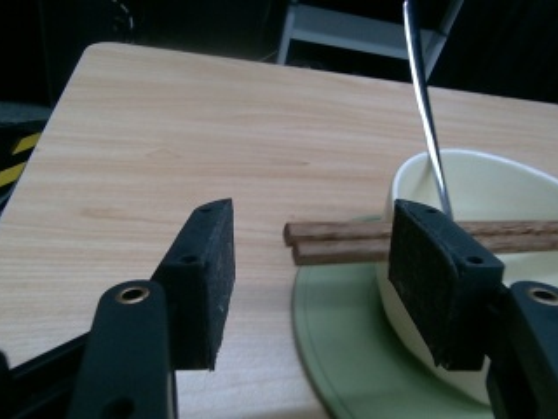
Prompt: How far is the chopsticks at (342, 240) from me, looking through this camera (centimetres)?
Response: Approx. 11.1 centimetres.

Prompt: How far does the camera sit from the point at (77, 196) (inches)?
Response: Approx. 8.2 inches.

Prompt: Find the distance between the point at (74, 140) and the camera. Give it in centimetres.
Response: Approx. 24.3 centimetres.

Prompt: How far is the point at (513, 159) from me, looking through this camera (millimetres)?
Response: Approx. 359 millimetres.

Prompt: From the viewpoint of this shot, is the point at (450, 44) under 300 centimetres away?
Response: Yes.

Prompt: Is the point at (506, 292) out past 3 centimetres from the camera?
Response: Yes.

